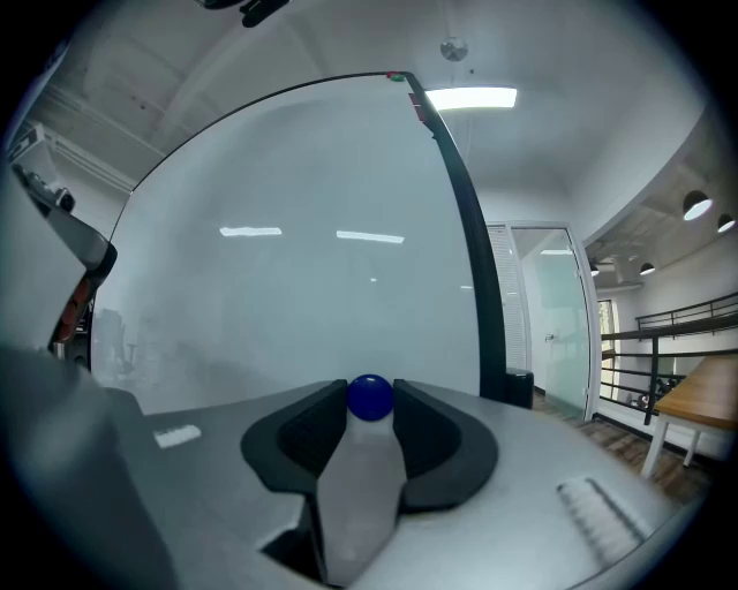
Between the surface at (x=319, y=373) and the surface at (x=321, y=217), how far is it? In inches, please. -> I get 4.9 inches.
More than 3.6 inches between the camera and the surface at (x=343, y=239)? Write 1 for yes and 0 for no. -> 1
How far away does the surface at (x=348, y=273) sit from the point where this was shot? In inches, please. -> Looks like 5.0 inches.
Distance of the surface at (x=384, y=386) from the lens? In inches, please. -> Approximately 4.1 inches.
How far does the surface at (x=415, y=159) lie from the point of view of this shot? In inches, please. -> About 5.9 inches.
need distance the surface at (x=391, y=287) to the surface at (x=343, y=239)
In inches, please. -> Best guess: 2.1 inches.
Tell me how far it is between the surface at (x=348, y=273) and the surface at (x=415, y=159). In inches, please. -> approx 5.5 inches
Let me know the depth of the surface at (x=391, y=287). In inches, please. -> Close to 4.8 inches.
